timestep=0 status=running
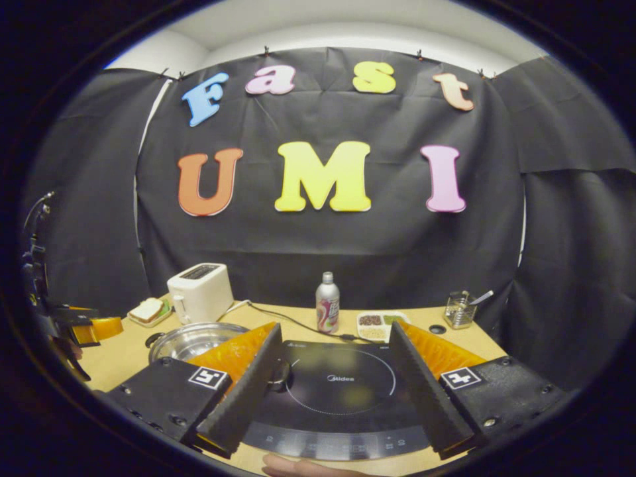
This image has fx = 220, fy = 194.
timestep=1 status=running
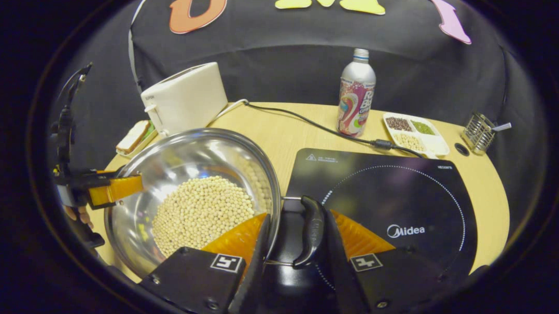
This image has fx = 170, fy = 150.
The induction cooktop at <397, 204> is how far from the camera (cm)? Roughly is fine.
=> ~15 cm
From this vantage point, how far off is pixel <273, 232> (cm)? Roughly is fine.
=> ~12 cm
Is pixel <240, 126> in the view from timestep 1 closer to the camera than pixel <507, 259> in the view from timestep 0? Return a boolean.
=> true
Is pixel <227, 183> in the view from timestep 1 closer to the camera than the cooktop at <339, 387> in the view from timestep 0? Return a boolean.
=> true
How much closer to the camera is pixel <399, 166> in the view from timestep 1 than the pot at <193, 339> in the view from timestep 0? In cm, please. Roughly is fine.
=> 21 cm
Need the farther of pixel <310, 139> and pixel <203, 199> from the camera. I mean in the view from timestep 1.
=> pixel <310, 139>
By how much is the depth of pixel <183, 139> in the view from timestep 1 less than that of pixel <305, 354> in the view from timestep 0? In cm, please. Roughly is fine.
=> 16 cm
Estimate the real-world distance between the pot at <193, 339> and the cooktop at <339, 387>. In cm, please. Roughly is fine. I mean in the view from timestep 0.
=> ~36 cm
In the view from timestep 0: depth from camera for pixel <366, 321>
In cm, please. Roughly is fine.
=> ~60 cm
